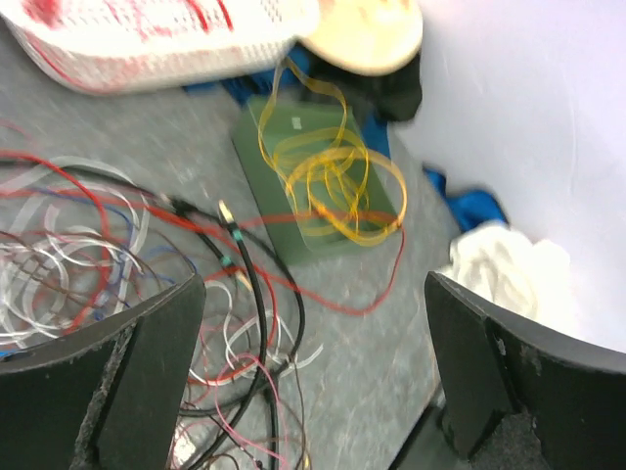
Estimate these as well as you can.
Which is nearest the camera out of the spot at (481,387) and the spot at (540,388)? -> The nearer one is the spot at (540,388).
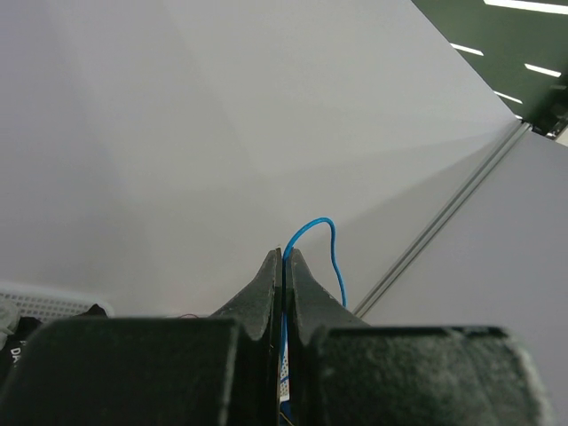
Which is nearest the camera out of the spot at (324,70) and the spot at (25,15)? -> The nearer one is the spot at (25,15).
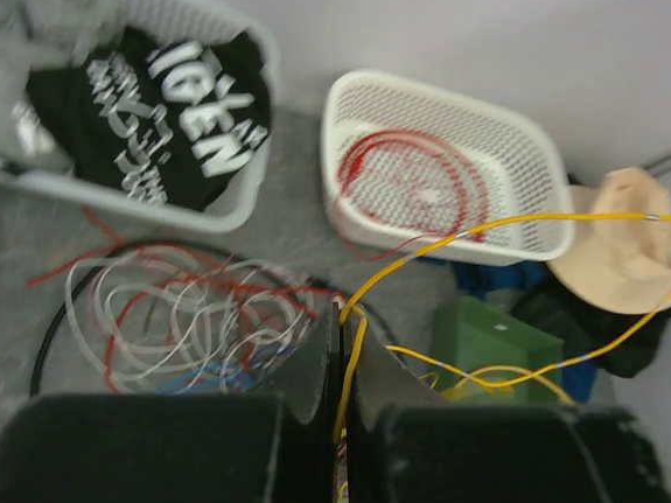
Which is nearest the camera out of the spot at (501,182) and the spot at (118,361)? -> The nearer one is the spot at (118,361).
